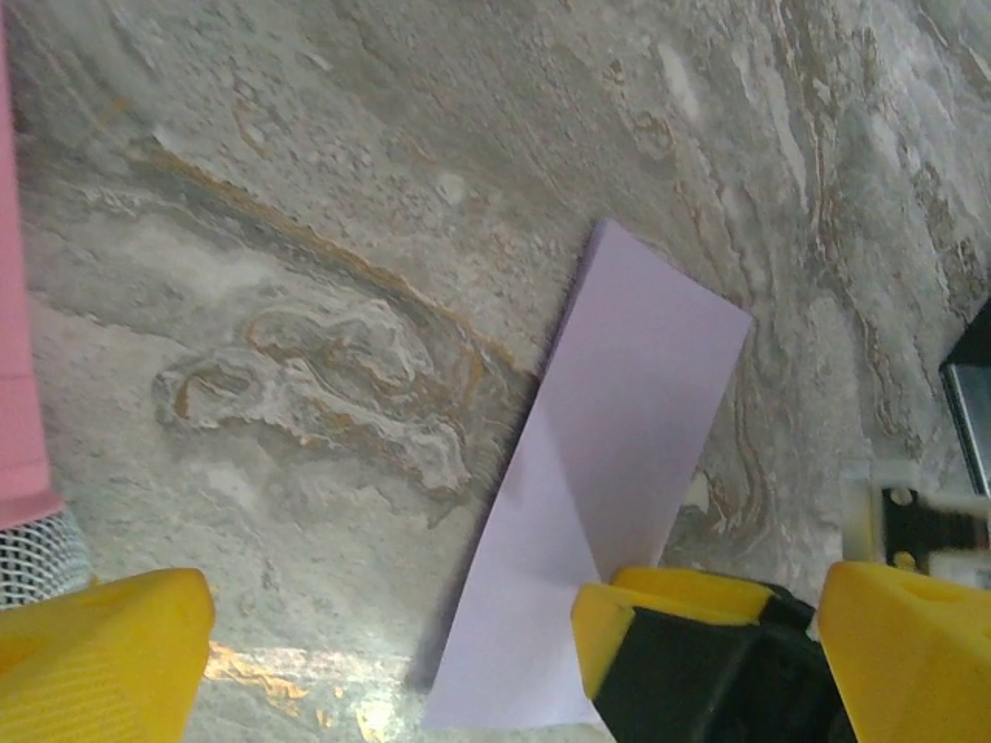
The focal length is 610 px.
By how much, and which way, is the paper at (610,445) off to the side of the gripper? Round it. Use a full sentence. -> The side offset from the fingertips to the paper at (610,445) works out to 4 centimeters to the right.
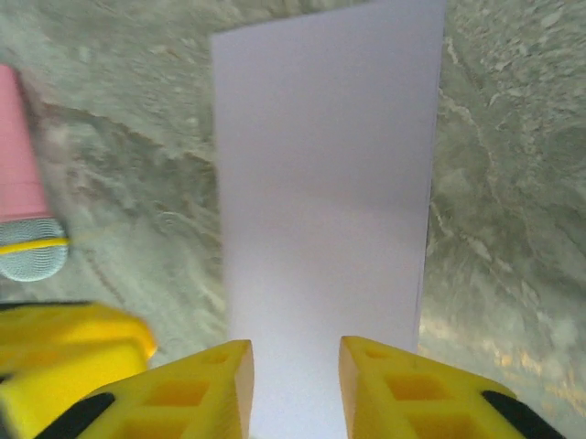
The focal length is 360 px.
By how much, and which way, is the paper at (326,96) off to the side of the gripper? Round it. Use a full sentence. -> The side offset from the fingertips to the paper at (326,96) works out to 1 centimeter to the right.
